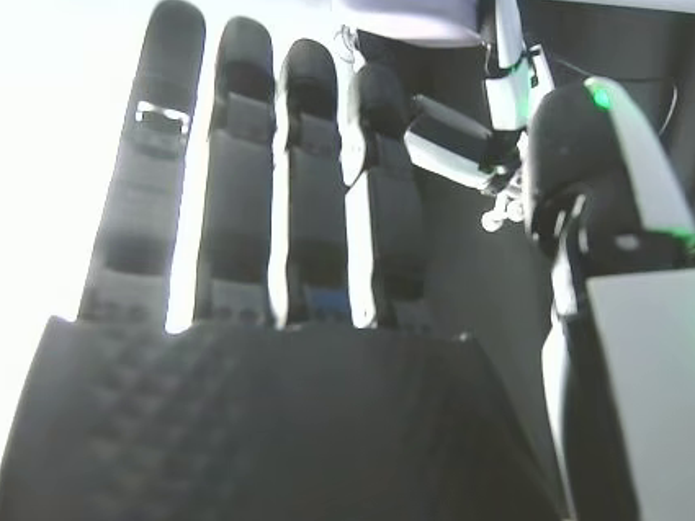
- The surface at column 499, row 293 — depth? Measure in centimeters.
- Roughly 118 centimeters.
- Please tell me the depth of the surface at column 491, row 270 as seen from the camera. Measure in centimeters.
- 117 centimeters.
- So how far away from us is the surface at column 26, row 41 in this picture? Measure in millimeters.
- Close to 572 millimeters.
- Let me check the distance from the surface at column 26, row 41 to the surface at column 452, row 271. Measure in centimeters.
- approx 88 centimeters
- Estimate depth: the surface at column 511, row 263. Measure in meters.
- I'd say 1.15 meters.
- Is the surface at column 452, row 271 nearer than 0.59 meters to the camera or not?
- no
